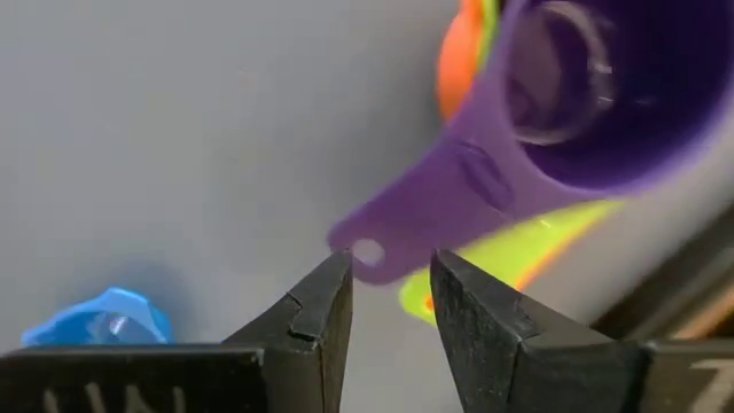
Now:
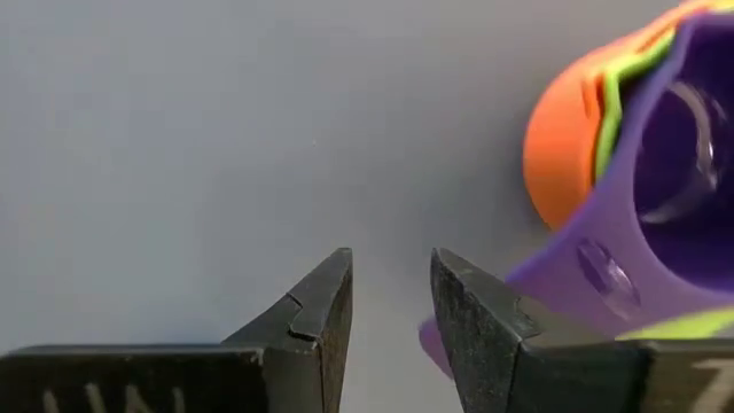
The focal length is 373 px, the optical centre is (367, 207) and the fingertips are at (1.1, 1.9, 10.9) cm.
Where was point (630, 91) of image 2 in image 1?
[504, 4]
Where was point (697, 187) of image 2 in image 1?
[593, 106]
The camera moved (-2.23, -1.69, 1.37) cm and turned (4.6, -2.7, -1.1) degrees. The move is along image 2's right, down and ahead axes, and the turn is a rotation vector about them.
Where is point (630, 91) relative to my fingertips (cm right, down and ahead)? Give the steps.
Match in image 1: (504, 4)
Lens distortion: small
With the camera's turn undone = (504, 4) rotated by (-4.6, 2.7, 1.1) degrees = (522, 41)
Parallax in x = 522 - 630 = -108 px
Pixels from centre = 522 - 367 = 155 px
Depth = (focal length * move right - pixels from centre * move ahead) / parallax = (373 * (-2.23) - 155 * 1.37) / (-108) = (-831.79 - 212.35) / (-108) = -1044.14 / (-108) = 9.7 cm
Right of the camera ≈ 7.0 cm
Down from the camera ≈ -3.1 cm
Offset = (right, down, depth) - fingertips = (7.0, -3.1, 9.7) - (1.1, 1.9, 10.9) = (5.9, -5.0, -1.2) cm
Would the fingertips close on that exact spot? no
